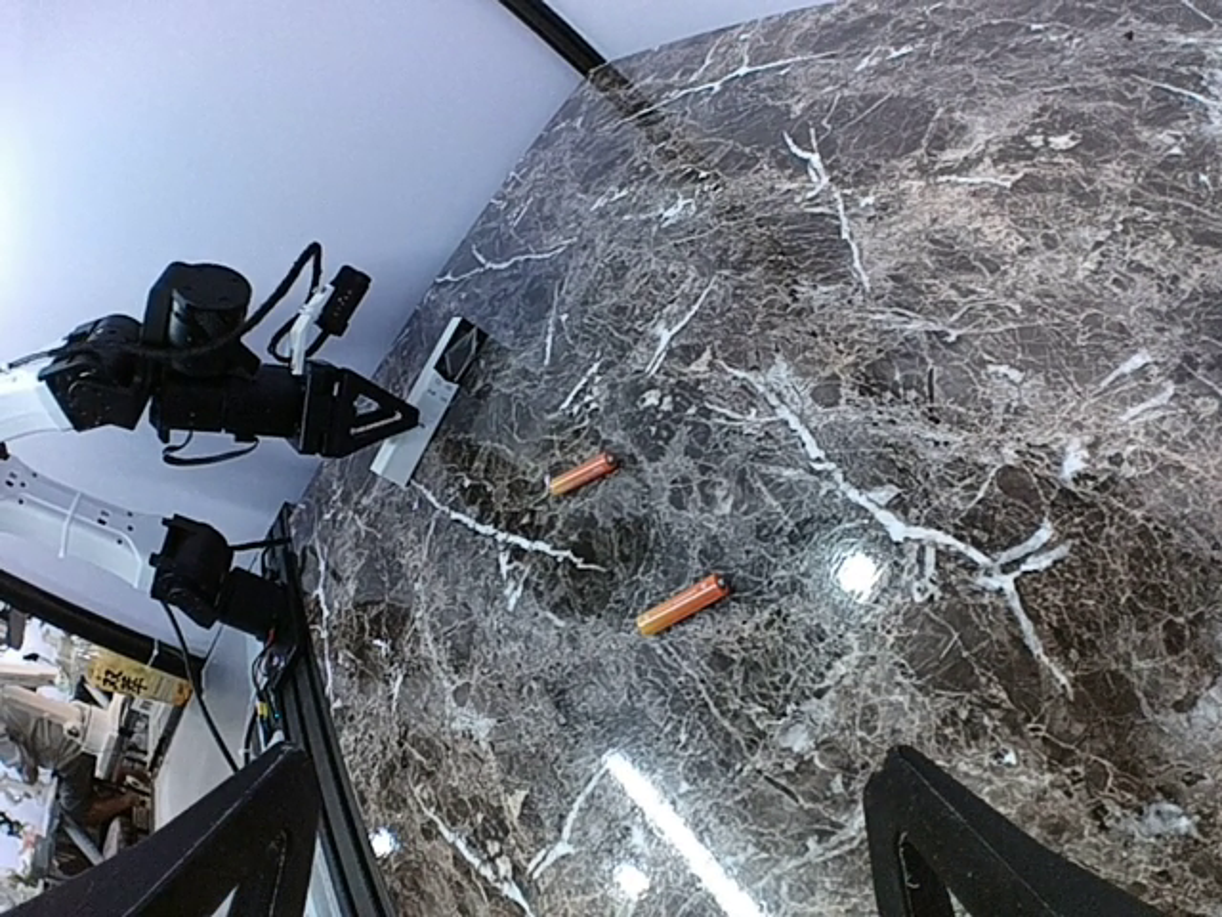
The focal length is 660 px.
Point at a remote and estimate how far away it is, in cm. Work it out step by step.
Location: (428, 404)
Edge pixels: (387, 478), (471, 323)
Size in pixels = √((471 − 387)² + (478 − 323)²) = 176 px
Physical size ≈ 15.6 cm
Depth = focal length × physical size ÷ size in pixels = 660 × 15.6 ÷ 176 = 58.5 cm
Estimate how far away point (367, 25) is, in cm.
65.4
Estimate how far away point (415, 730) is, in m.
0.375
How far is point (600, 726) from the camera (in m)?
0.278
